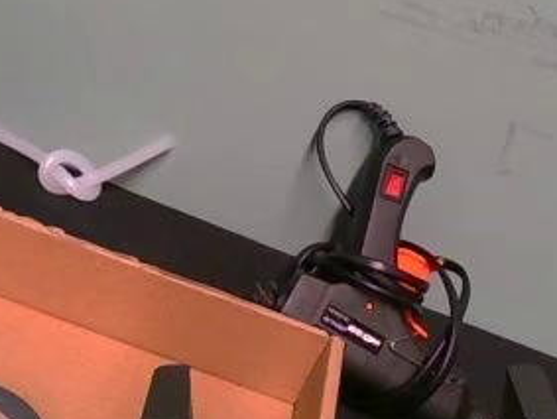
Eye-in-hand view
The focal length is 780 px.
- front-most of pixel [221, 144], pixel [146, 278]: Pixel [146, 278].
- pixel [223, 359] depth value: 12.5 inches.
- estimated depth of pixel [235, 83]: 14.4 inches.
